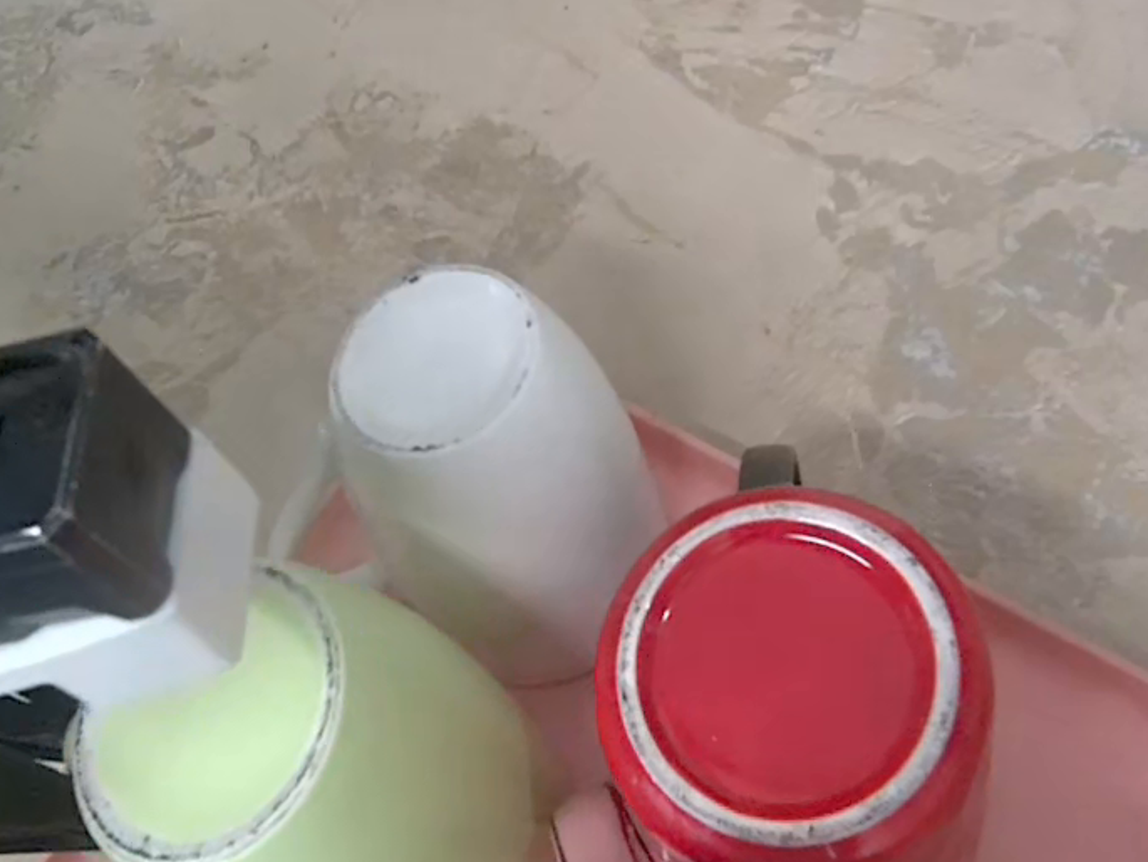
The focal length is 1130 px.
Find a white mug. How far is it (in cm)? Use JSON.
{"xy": [466, 485], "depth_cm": 26.3}
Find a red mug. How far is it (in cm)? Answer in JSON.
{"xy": [790, 676], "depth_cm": 23.3}
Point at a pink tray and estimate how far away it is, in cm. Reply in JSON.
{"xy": [1137, 836], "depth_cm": 27.9}
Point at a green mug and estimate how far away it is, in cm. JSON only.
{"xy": [342, 836], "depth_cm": 21.5}
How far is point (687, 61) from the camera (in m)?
0.454
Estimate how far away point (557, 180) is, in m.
0.438
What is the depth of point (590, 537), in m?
0.293
